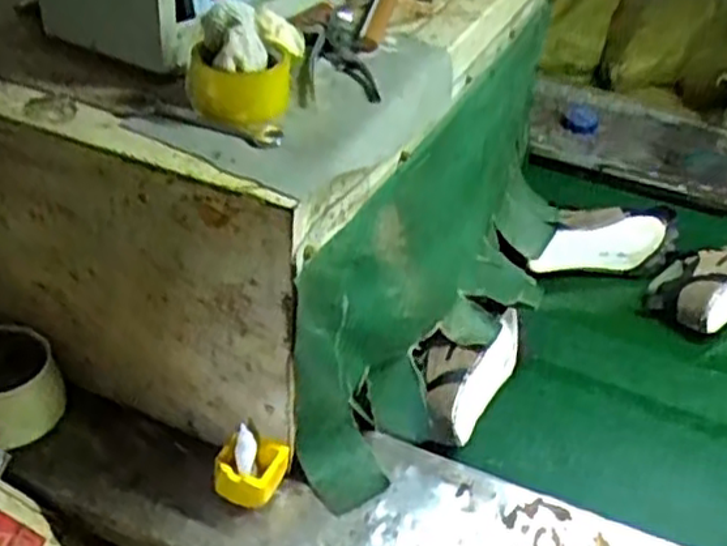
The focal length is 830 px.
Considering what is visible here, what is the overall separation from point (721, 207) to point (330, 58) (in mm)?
773

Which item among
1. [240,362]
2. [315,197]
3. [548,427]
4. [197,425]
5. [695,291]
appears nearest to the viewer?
[315,197]

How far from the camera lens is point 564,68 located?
2.73 meters

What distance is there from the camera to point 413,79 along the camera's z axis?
2.988 feet

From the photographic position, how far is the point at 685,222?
131.4 cm

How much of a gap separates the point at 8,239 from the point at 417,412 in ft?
1.57

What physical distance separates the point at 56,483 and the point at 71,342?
0.502 ft

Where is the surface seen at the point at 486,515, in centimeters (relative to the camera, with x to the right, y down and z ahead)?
(12.9, 25.4, 87.1)

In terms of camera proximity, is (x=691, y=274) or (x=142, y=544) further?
(x=691, y=274)

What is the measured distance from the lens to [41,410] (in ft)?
2.87

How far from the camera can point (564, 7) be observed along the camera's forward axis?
7.946 feet

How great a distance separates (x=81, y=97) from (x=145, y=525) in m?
0.42

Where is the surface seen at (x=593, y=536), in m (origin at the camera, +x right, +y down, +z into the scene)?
(0.237, 0.271, 0.853)

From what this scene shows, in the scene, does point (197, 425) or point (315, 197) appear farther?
point (197, 425)

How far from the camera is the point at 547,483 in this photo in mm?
991

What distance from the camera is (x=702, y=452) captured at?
1041mm

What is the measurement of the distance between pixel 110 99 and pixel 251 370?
11.51 inches

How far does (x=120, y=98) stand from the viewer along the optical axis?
0.80 m

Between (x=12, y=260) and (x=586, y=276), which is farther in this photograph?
(x=586, y=276)

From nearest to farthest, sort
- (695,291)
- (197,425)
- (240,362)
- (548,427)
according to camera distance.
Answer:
(240,362)
(197,425)
(548,427)
(695,291)

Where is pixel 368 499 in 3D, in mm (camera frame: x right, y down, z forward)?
(6, 238, 876)

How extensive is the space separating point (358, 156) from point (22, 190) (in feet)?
1.07

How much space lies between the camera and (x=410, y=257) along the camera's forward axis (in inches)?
37.77
